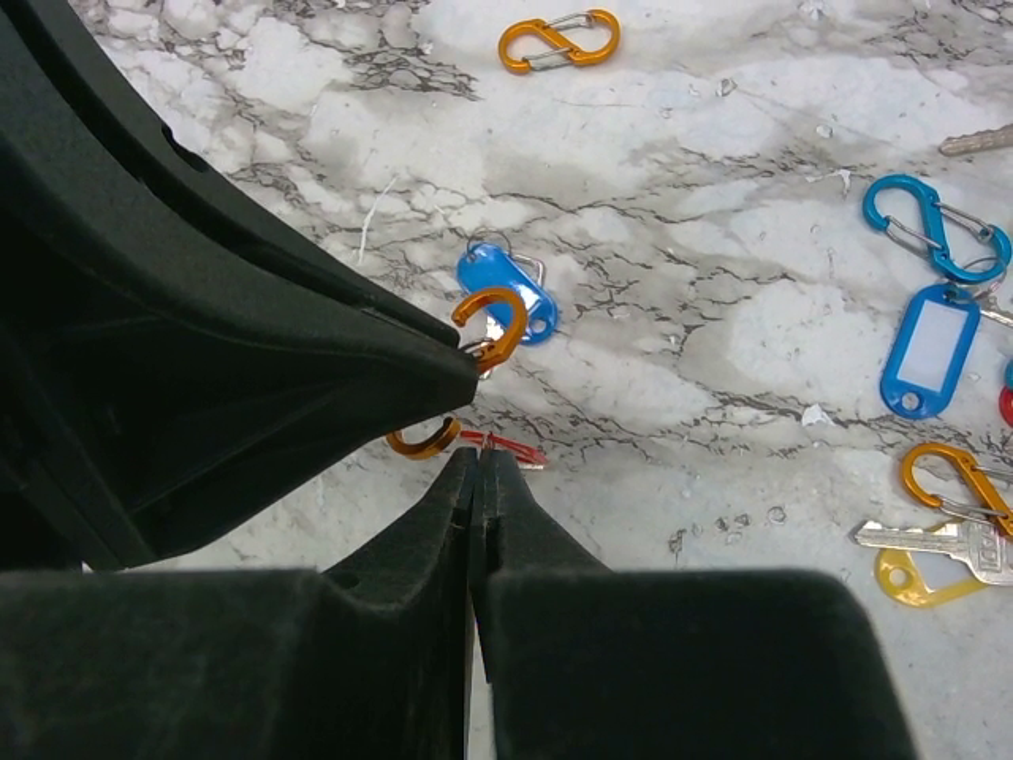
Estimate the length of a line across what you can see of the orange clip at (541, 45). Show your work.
Real size ≈ 5.1 cm
Opposite edges: (498, 52), (619, 33)
Apparent size = √((619 - 498)² + (52 - 33)²) = 122 px
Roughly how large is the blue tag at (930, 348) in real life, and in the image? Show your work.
Real size ≈ 4.9 cm
Opposite edges: (906, 416), (953, 285)
Apparent size = √((953 - 906)² + (416 - 285)²) = 139 px
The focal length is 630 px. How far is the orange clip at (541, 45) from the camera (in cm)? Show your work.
Depth = focal length × real size / apparent size = 630 × 5.1 / 122 = 26.3 cm
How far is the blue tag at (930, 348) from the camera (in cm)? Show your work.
Depth = focal length × real size / apparent size = 630 × 4.9 / 139 = 22.2 cm
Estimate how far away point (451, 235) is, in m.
0.261
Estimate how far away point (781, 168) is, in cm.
23.6
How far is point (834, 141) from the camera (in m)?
0.233
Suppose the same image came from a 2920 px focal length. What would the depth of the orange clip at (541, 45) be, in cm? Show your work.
Depth = focal length × real size / apparent size = 2920 × 5.1 / 122 = 122.1 cm
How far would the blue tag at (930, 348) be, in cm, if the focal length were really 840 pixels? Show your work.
Depth = focal length × real size / apparent size = 840 × 4.9 / 139 = 29.6 cm
